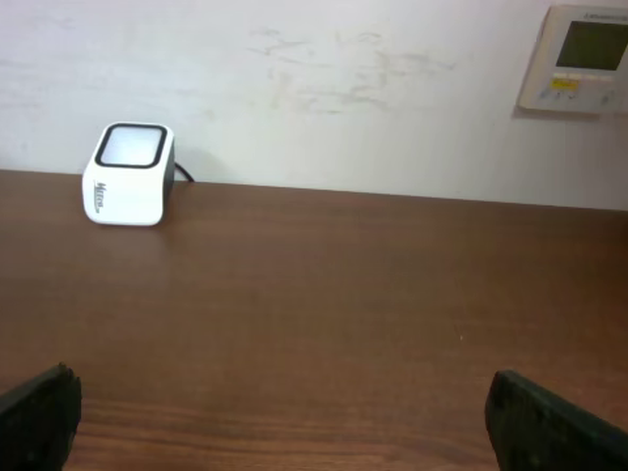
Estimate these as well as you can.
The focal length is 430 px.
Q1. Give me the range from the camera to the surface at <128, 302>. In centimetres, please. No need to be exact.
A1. 36 cm

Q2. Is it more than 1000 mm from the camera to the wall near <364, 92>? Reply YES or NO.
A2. NO

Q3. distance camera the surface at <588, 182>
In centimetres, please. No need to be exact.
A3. 68 cm

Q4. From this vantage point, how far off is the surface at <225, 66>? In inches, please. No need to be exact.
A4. 22 in

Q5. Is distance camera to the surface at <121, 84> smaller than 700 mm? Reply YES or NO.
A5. YES

